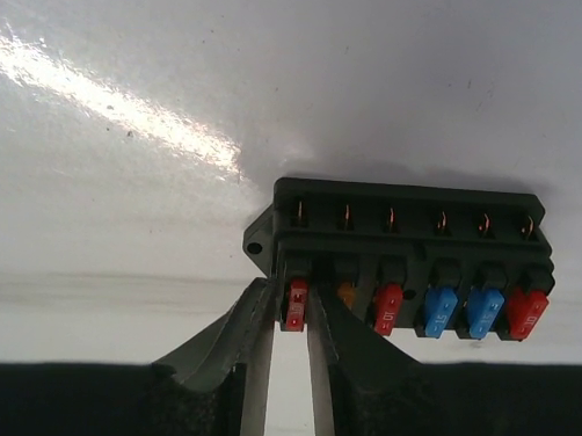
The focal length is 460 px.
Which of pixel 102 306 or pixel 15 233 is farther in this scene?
pixel 102 306

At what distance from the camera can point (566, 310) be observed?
195mm

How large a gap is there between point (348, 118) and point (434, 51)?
3.1cm

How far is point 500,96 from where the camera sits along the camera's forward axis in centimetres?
13.9

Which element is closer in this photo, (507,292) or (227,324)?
(227,324)

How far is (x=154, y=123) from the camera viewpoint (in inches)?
5.70

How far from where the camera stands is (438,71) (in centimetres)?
13.4

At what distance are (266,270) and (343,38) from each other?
0.278ft

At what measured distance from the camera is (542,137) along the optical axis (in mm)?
147

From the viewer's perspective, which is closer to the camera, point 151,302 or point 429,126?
point 429,126

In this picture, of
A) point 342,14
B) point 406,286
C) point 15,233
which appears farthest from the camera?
point 15,233

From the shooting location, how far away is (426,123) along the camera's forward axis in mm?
144

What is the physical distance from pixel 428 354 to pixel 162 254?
0.130 meters

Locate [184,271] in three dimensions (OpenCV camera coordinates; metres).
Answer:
(-0.042, 0.022, 0.182)

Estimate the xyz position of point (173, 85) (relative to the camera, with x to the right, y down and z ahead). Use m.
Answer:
(-0.035, -0.040, 0.138)

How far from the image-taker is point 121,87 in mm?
138

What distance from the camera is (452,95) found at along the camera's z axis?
139 millimetres

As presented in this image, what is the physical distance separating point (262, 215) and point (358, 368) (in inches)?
3.68

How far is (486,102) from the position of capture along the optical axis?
0.140 m

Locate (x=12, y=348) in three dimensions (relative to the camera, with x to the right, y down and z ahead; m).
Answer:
(-0.131, 0.061, 0.212)

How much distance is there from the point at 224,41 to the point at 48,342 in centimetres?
16.3

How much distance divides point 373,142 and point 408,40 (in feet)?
0.107

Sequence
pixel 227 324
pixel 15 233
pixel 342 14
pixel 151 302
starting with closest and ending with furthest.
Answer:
1. pixel 227 324
2. pixel 342 14
3. pixel 15 233
4. pixel 151 302
